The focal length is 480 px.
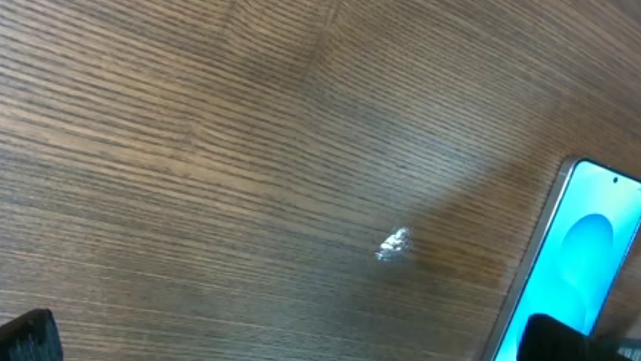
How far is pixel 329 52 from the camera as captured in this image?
19.0cm

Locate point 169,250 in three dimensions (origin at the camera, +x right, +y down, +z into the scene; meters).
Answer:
(-0.059, 0.027, 0.183)

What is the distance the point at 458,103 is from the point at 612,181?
11.0cm

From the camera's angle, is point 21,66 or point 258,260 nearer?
point 21,66

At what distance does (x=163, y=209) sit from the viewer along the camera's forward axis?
0.586 feet

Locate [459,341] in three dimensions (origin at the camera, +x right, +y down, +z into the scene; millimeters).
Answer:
(74, 86, 260)

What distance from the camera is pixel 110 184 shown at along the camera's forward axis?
16.8 cm

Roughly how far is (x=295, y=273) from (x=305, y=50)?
9.5 cm

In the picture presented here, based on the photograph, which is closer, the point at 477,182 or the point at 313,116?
the point at 313,116

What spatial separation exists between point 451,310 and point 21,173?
207 millimetres

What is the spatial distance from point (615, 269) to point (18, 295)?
306 mm

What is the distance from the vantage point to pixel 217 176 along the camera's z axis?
7.25 inches

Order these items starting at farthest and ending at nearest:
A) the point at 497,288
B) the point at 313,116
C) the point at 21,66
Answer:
the point at 497,288, the point at 313,116, the point at 21,66

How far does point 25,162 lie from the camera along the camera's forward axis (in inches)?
6.12

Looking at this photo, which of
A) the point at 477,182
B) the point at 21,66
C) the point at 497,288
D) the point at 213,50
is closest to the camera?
the point at 21,66

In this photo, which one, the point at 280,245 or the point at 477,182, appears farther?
the point at 477,182

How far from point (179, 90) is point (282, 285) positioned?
0.093m

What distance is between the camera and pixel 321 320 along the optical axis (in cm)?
22.1

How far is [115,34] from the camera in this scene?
157mm

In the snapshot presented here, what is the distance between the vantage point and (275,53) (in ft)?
0.595

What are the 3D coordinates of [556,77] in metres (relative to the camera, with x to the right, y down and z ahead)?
(0.118, -0.052, 0.243)

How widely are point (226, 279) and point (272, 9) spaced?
109mm

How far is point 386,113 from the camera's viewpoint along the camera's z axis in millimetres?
208
